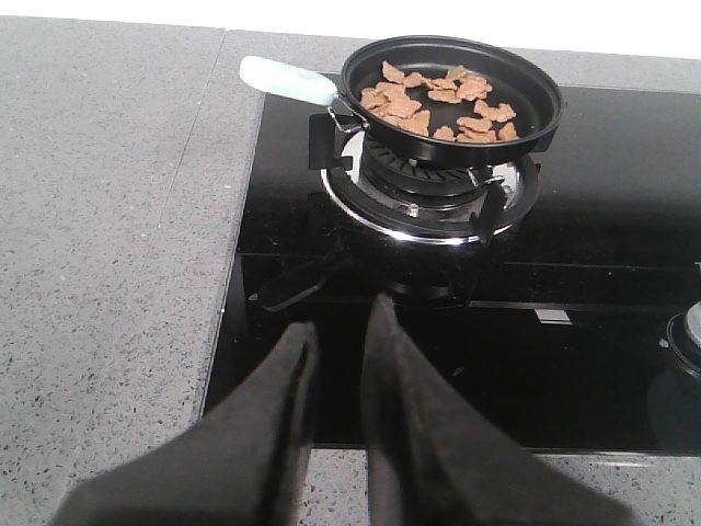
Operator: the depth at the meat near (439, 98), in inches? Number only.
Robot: 17
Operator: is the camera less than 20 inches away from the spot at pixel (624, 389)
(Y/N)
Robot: Y
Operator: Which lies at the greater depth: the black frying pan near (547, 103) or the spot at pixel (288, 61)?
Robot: spot at pixel (288, 61)
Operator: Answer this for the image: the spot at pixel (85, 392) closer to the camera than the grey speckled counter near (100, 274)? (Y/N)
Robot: Y
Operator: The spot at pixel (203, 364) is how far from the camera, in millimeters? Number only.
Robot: 318
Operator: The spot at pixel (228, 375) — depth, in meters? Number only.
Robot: 0.31
